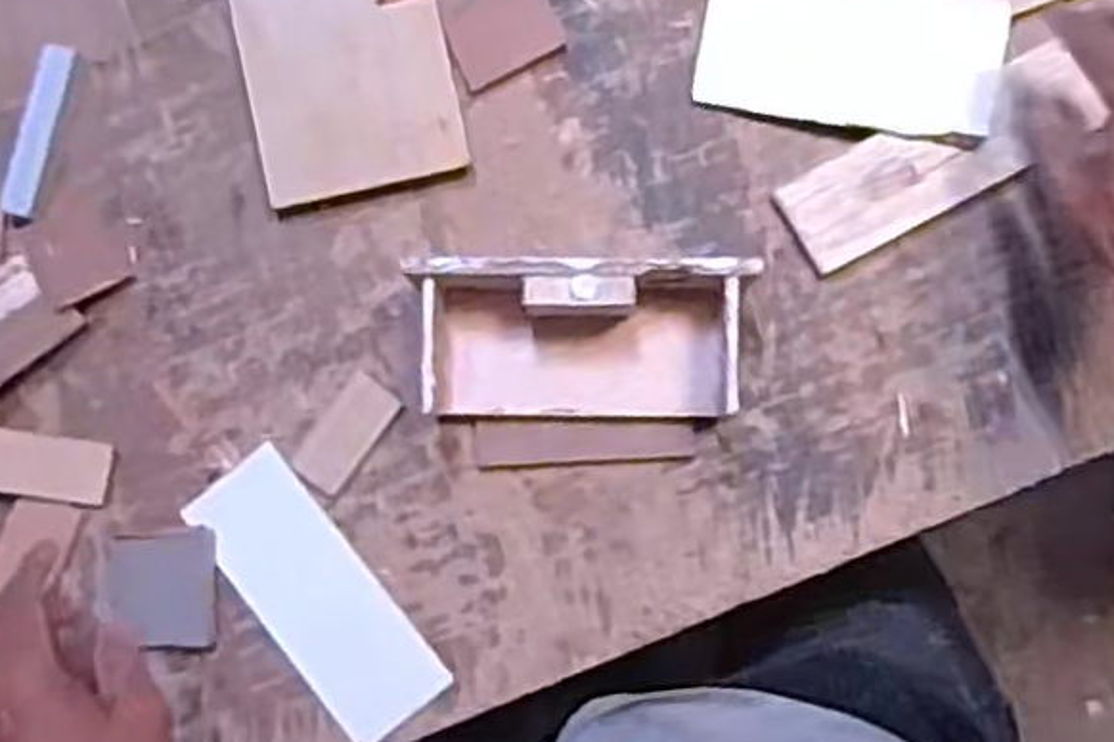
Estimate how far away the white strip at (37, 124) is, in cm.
65.7
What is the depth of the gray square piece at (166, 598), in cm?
63.5
